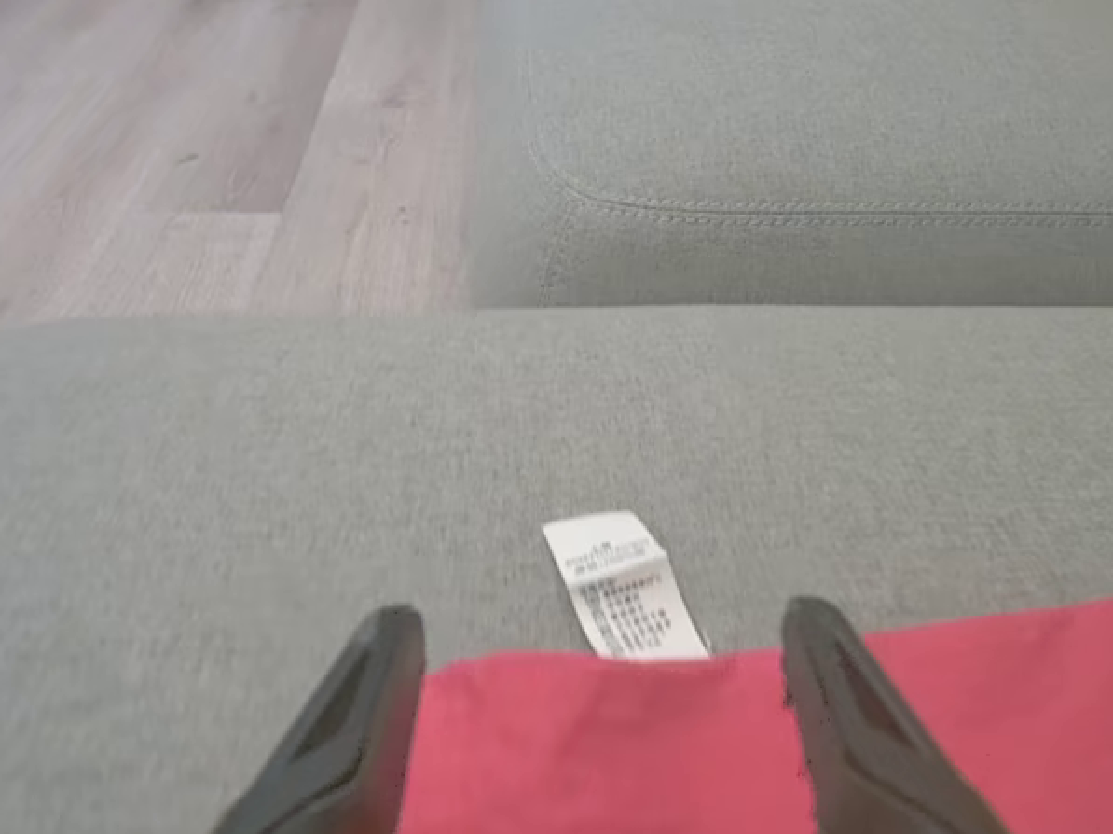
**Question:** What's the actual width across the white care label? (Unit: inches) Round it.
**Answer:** around 1 inch

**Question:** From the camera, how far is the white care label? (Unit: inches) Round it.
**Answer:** around 9 inches

